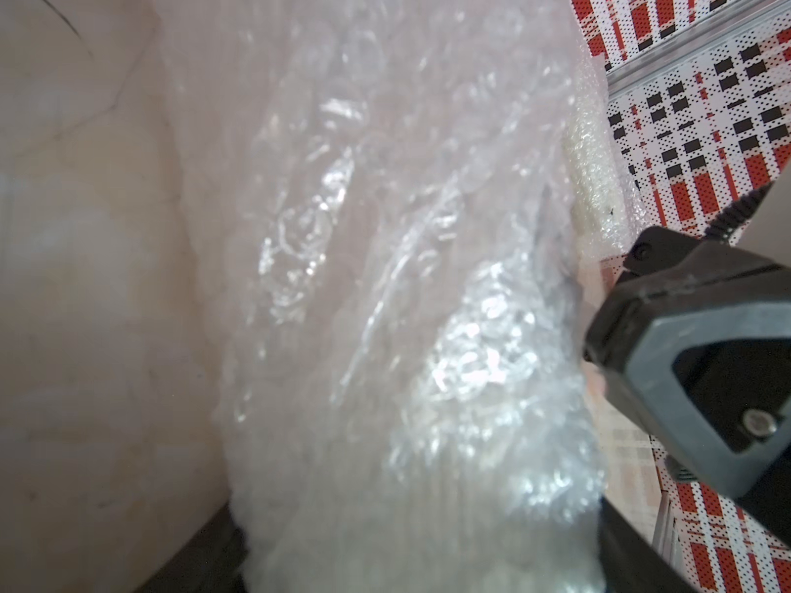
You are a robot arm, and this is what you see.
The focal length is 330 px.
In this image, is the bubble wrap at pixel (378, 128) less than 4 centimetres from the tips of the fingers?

No.

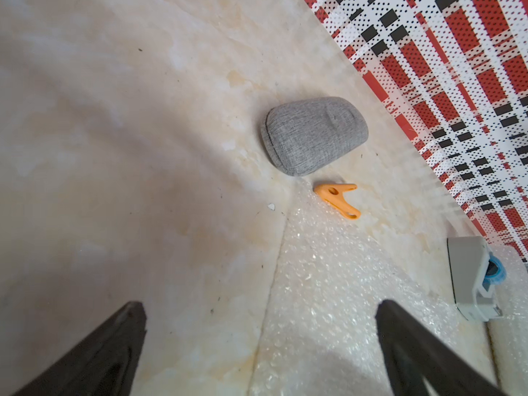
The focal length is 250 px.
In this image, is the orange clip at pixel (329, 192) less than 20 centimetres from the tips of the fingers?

Yes.

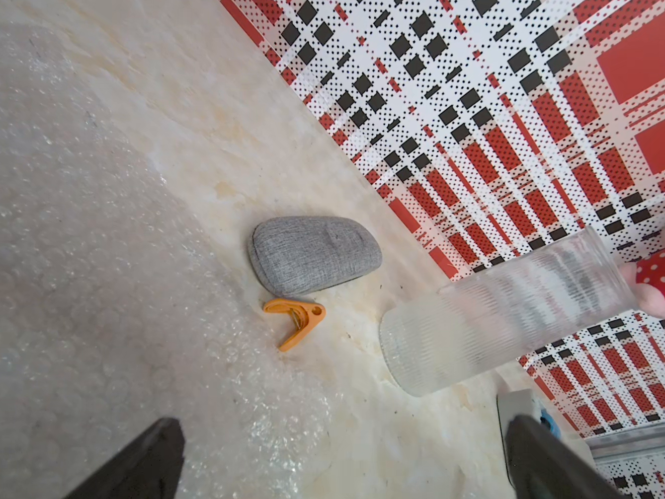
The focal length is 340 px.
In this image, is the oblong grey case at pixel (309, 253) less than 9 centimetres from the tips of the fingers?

No.

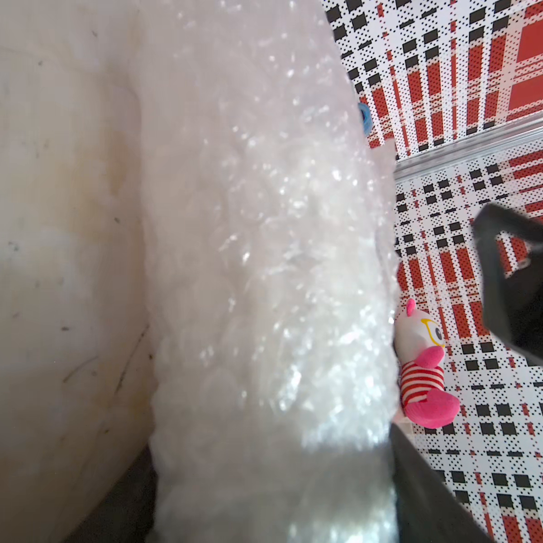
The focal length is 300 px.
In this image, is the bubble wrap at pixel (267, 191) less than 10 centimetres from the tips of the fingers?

Yes.

